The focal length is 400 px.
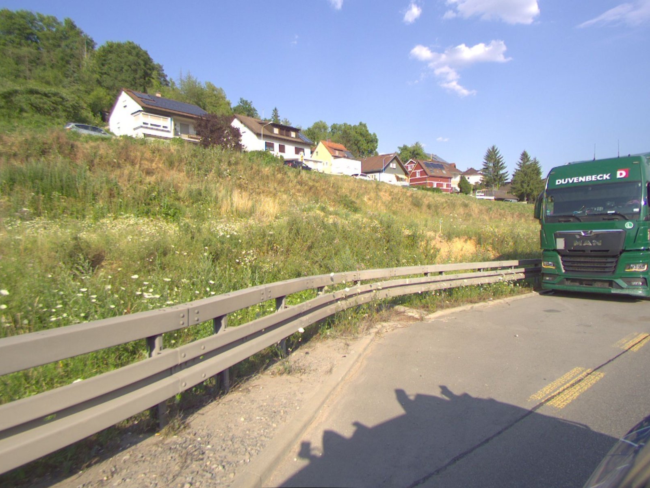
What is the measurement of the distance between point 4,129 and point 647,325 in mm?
25082

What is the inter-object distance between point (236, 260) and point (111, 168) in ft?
49.2

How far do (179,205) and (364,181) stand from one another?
3187 centimetres

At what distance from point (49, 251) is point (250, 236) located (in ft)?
14.7

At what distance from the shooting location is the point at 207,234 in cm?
915

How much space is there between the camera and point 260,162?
3228cm

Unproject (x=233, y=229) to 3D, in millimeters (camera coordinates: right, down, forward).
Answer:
(-2494, -395, 10887)

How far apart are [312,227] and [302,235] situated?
0.83 metres

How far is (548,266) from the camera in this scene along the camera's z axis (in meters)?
11.5

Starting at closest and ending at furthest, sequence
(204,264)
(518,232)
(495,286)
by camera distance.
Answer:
(204,264) < (495,286) < (518,232)

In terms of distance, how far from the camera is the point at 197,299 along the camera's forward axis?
6413 millimetres

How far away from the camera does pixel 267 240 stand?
1036 cm

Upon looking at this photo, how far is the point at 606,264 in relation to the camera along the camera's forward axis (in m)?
10.6

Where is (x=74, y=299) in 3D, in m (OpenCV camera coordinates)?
(-3.53, 0.76, 5.56)

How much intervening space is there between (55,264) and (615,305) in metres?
11.6

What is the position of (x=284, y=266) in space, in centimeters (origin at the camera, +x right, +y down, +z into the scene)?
(-107, 55, 1040)

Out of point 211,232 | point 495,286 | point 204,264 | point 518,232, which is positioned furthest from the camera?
point 518,232

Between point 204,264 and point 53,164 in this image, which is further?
point 53,164

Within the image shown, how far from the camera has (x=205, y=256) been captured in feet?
26.3

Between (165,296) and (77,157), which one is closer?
(165,296)

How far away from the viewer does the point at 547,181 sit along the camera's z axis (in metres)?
11.6

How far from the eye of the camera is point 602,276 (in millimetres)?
10527

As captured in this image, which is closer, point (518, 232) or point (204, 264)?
point (204, 264)
